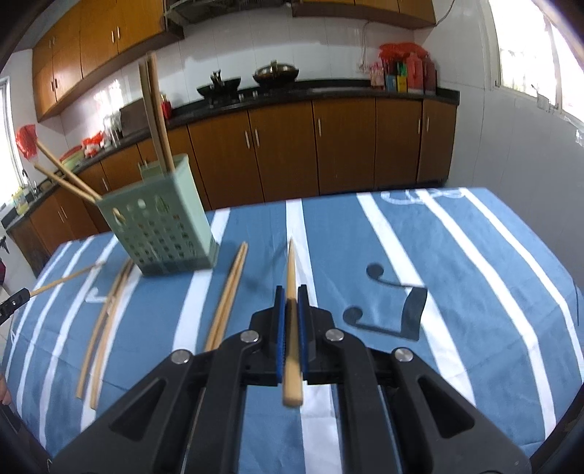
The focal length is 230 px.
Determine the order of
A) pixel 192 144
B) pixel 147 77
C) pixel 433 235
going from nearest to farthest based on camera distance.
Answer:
pixel 147 77 → pixel 433 235 → pixel 192 144

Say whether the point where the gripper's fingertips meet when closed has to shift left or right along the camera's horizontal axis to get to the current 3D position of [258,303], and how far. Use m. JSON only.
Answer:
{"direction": "left", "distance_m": 0.038}

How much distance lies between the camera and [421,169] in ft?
4.889

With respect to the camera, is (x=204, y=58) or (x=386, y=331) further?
(x=204, y=58)

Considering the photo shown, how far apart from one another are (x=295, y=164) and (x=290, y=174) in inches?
3.15

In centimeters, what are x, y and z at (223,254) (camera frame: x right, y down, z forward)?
(-9.8, 2.4, 31.6)

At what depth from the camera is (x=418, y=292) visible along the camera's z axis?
225 millimetres

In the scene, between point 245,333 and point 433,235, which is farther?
point 433,235

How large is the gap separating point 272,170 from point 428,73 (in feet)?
4.995

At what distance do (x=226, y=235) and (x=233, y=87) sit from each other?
1368mm

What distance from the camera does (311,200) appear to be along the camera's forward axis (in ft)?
1.333

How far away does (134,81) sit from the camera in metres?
1.226

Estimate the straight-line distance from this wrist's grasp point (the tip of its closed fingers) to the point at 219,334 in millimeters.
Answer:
128

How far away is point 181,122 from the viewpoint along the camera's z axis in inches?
43.91

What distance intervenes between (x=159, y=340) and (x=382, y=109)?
1564mm

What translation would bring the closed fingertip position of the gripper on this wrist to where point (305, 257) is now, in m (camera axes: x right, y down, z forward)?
(0.017, -0.011, 0.165)

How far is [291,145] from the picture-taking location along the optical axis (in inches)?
51.68

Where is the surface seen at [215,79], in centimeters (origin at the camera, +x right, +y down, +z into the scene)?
(-47.2, -99.1, 109.1)

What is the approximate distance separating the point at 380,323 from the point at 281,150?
4.249 feet

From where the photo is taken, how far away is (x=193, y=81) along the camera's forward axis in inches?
54.00

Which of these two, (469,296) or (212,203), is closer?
(469,296)

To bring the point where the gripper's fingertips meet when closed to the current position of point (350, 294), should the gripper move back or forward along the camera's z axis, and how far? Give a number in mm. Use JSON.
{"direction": "forward", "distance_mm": 110}

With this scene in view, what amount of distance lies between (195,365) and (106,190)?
73.38 inches

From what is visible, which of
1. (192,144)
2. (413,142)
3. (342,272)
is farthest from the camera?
(413,142)

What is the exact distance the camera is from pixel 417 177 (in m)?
1.534

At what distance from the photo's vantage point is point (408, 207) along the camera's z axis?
364 millimetres

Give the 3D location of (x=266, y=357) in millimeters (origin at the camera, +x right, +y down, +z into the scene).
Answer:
(-9, 43, 72)
